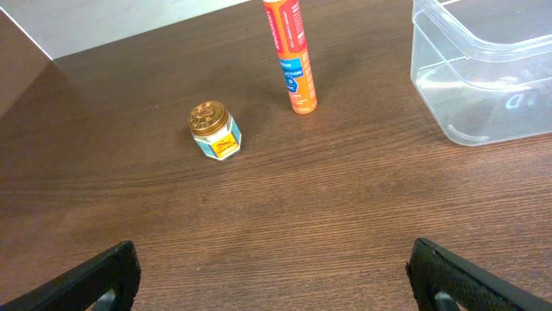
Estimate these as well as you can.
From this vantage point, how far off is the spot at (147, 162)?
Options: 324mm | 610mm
324mm
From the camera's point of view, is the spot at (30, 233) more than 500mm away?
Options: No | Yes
No
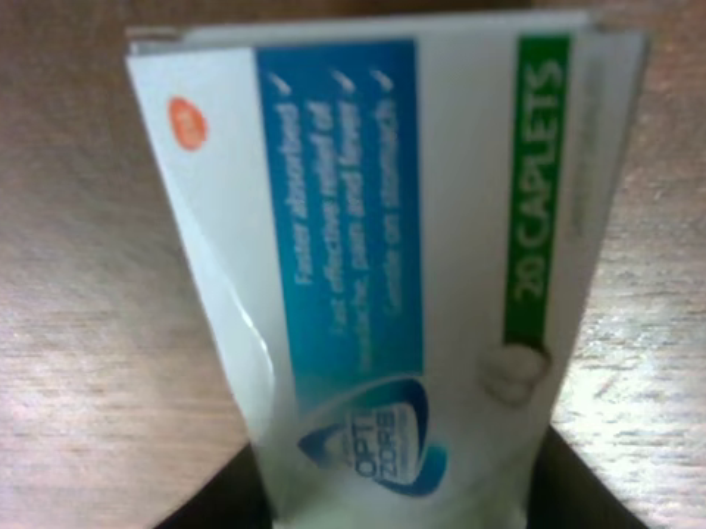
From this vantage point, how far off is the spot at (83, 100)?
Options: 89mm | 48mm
89mm
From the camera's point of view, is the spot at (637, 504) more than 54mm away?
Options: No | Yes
Yes
